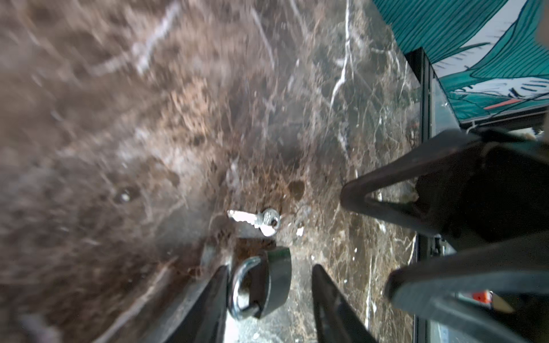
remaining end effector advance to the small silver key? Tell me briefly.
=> 0.038 meters or so.
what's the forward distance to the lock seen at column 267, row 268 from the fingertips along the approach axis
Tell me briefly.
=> 0.011 meters more.
